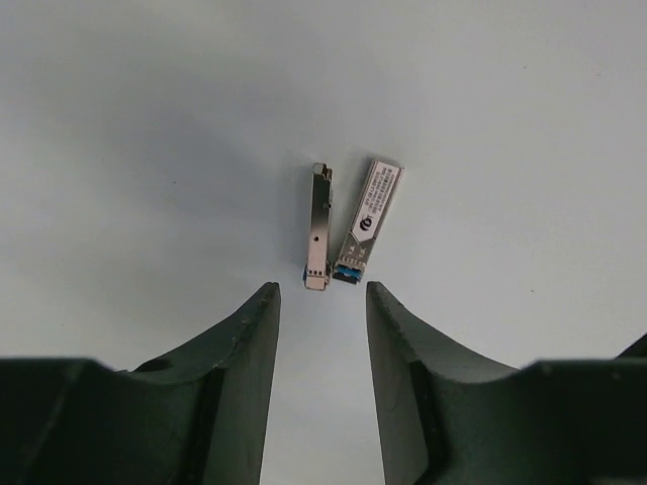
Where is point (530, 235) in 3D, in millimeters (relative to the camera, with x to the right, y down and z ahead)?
(92, -4, 177)

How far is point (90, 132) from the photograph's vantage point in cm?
16.4

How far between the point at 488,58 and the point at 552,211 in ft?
0.24

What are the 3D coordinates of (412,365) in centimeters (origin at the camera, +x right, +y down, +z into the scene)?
(1.6, 2.3, 7.5)

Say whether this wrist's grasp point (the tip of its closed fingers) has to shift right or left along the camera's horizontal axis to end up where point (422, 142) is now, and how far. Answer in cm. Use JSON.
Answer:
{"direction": "right", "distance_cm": 4.0}

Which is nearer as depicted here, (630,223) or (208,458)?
(208,458)

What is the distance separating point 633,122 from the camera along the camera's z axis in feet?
0.50

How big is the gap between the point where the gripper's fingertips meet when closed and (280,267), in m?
0.05

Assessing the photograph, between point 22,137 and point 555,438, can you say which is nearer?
point 555,438

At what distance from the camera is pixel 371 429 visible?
250 millimetres

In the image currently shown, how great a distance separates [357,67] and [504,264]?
11.1 cm

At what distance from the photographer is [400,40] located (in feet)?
0.47

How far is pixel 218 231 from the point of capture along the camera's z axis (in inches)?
7.25

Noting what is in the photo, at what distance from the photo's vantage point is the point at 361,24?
0.14m

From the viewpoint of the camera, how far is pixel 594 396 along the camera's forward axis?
0.106 ft

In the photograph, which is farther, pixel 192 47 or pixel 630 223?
pixel 630 223

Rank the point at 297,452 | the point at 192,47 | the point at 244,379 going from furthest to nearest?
the point at 297,452
the point at 192,47
the point at 244,379

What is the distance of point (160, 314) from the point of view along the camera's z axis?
0.21 metres

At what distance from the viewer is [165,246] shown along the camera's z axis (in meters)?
0.19

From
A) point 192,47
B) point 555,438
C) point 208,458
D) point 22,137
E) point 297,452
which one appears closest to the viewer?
point 555,438

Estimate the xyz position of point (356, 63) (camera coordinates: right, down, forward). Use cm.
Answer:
(1.1, -6.8, 14.6)

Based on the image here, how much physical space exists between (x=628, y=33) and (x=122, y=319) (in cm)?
25.7

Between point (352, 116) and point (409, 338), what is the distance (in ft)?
0.32

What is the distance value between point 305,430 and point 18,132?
0.22 metres

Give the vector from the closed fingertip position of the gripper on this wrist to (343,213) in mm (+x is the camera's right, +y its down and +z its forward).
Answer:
(9, -32, 27)

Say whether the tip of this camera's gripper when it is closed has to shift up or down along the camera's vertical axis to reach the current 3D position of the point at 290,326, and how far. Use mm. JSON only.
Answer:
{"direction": "down", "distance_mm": 26}

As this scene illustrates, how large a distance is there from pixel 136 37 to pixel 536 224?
0.18 metres
